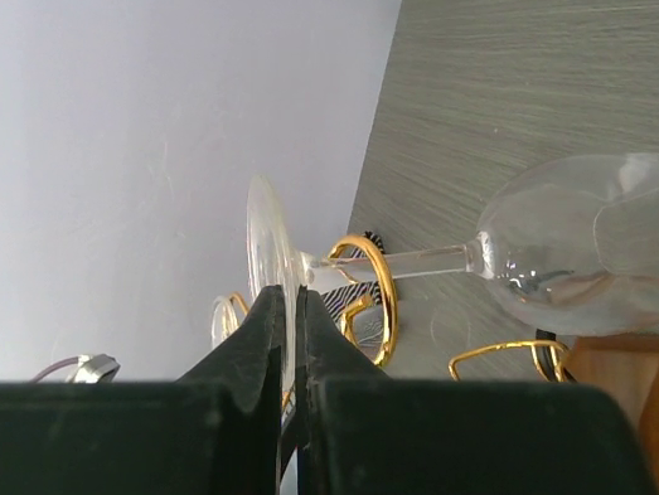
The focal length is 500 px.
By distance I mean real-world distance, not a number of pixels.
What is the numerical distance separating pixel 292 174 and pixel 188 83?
8.53 inches

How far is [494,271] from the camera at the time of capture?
0.171 meters

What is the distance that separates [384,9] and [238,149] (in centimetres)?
31.0

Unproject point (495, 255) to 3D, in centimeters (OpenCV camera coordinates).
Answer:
(5.6, 0.2, 17.1)

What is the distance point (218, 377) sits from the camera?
0.079 metres

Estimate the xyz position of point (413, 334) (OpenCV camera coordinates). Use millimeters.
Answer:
(104, 108, 624)

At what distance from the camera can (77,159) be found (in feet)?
2.250

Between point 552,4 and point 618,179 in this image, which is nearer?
point 618,179

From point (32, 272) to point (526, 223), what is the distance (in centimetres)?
76.2

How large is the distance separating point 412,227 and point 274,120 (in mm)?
286

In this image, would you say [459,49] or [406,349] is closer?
[459,49]

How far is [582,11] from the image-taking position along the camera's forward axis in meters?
0.427

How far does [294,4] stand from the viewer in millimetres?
706

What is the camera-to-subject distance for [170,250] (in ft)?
2.591

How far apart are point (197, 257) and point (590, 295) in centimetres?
71.4

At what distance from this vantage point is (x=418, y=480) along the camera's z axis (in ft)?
0.102

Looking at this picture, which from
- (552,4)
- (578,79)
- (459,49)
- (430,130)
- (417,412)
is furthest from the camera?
(430,130)

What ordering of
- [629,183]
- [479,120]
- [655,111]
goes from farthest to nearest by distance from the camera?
[479,120]
[655,111]
[629,183]

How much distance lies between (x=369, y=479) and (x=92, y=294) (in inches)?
32.99

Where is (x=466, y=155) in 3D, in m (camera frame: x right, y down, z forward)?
(0.151, -0.102, 0.553)

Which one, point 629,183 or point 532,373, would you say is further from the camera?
point 532,373

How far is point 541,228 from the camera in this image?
0.168 metres

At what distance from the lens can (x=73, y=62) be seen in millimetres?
635
